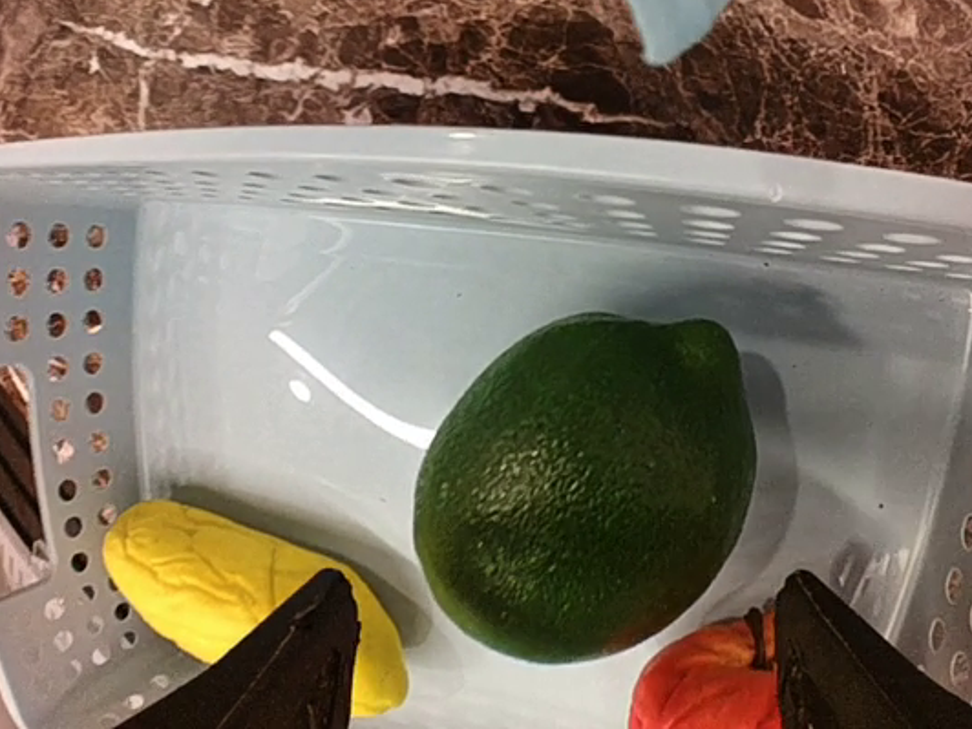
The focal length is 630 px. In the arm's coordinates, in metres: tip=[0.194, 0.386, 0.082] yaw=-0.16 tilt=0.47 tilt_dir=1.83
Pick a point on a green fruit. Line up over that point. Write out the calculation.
Green fruit: at (587, 477)
Spot straight below the gripper: (577, 583)
Error right in the picture ~ 0.002 m
Error up in the picture ~ 0.021 m
Picture right, in the arm's axes = (cos(yaw), sin(yaw)) = (cos(-0.16), sin(-0.16)) = (0.987, -0.159)
Picture up, in the arm's axes = (-sin(yaw), cos(yaw)) = (0.159, 0.987)
Move = error right * picture right + error up * picture up = 0.002 * (0.987, -0.159) + 0.021 * (0.159, 0.987) = (0.005, 0.020) m
New position = tip + move = (0.194, 0.386) + (0.005, 0.020) = (0.199, 0.406) m
Length of the move = sqrt(0.005**2 + 0.020**2) = 0.021 m
Lined up to begin with (within 0.02 m)? 0.021 >= 0.02, so no
